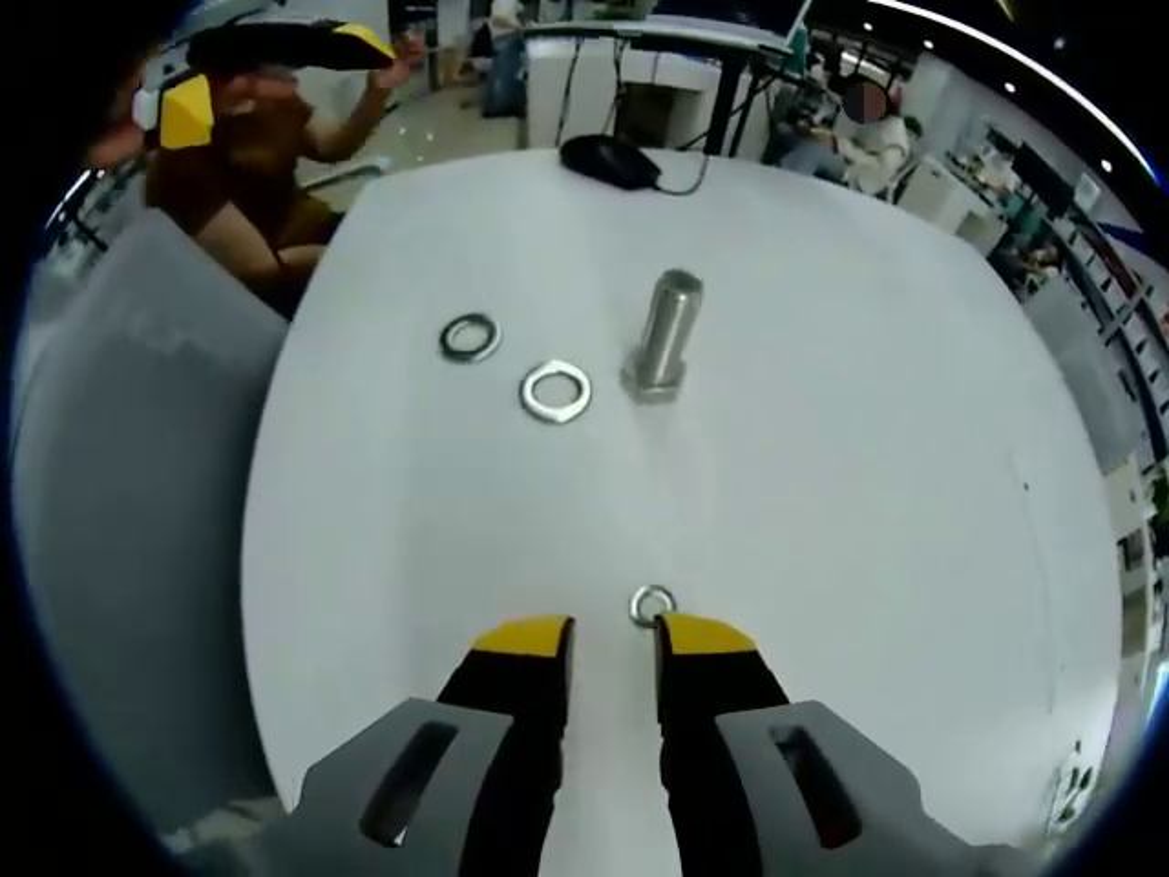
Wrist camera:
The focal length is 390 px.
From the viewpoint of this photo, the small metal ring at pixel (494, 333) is 8.1 inches away.
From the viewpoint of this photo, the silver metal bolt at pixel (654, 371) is 7.0 inches away.
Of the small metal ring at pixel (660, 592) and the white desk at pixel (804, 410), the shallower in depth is the small metal ring.
